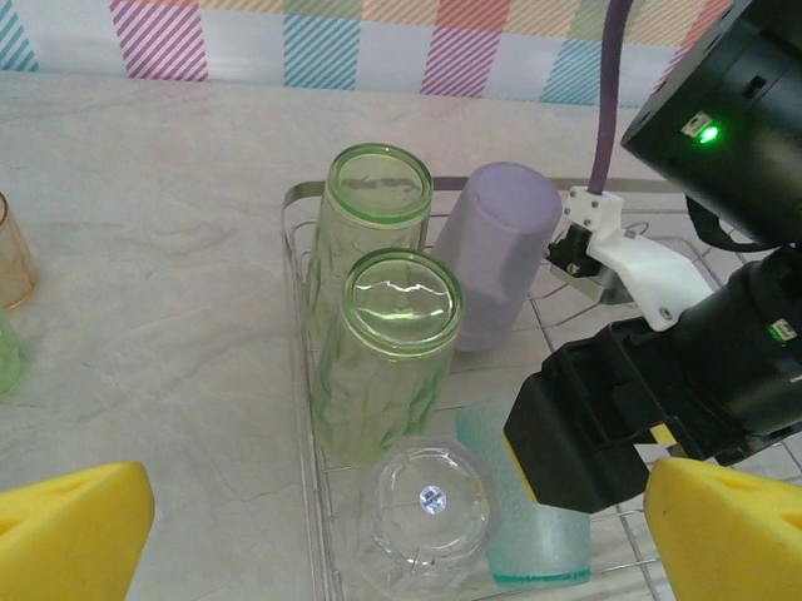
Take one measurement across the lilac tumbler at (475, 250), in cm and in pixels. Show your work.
Physical span ≈ 6.6 cm
Edges: (441, 234), (533, 277)
Apparent span = √((533 − 441)² + (277 − 234)²) = 102 px
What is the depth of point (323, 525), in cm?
32.0
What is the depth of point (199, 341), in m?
0.380
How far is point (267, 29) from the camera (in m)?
0.545
